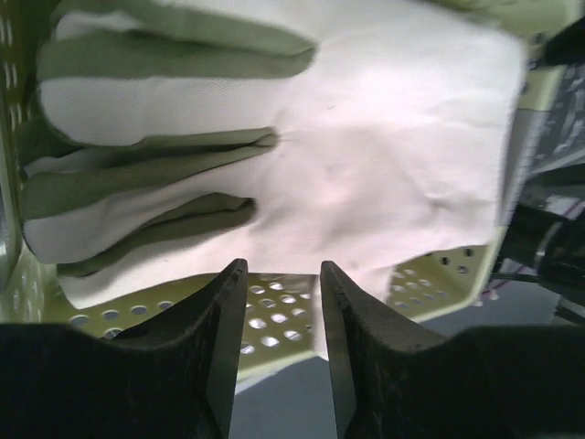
what depth is the top glove seen at (366, 137) at
Options: 19.2 centimetres | 11.1 centimetres | 6.5 centimetres | 33.0 centimetres
19.2 centimetres
How far does the camera sit from the point at (101, 205)?
Options: 12.3 centimetres | 22.4 centimetres
12.3 centimetres
Compute the depth of the point at (212, 341) in camera coordinates.
Options: 13.6 centimetres | 4.9 centimetres | 8.2 centimetres | 22.7 centimetres
8.2 centimetres
What's the distance to the point at (480, 195) from the camera position?
Options: 104.0 centimetres | 37.9 centimetres | 22.8 centimetres | 62.7 centimetres
22.8 centimetres
